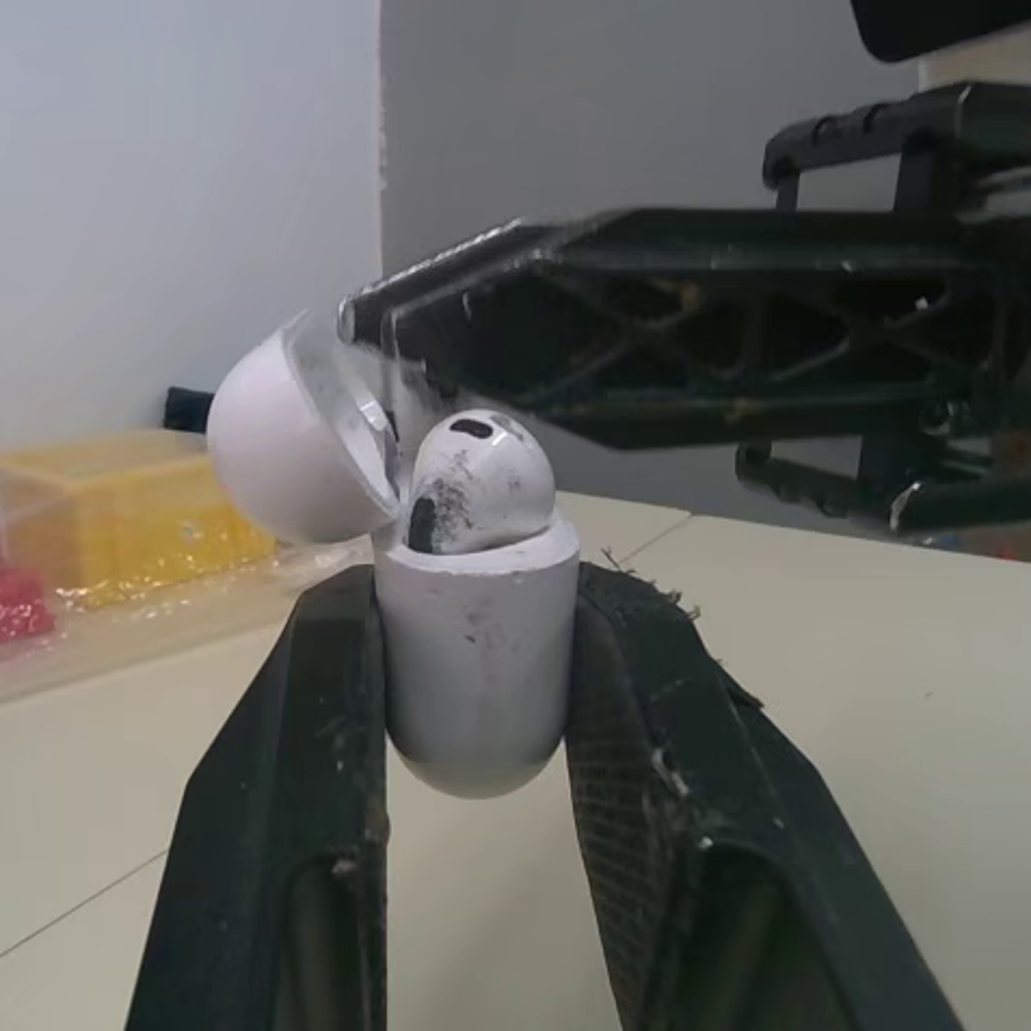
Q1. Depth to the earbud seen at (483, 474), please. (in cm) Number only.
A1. 7.5

